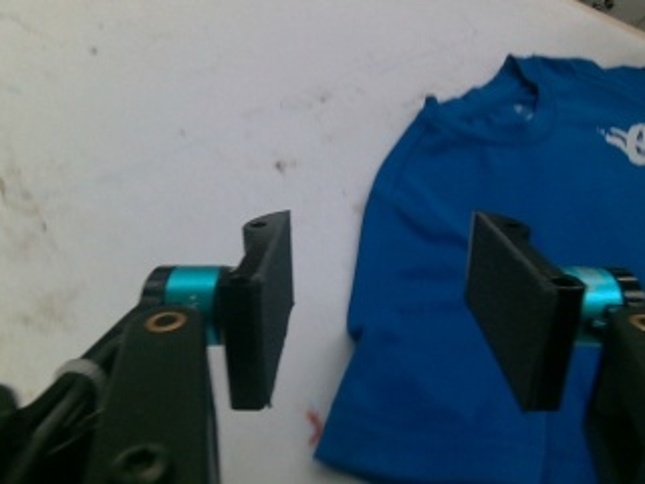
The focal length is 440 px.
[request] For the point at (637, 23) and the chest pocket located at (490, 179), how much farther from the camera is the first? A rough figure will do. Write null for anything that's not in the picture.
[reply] null
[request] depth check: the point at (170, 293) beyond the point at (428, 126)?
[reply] No
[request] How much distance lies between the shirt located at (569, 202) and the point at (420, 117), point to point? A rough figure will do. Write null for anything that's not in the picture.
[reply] 10 cm
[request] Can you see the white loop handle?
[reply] No
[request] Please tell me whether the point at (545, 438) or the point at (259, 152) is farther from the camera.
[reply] The point at (259, 152)
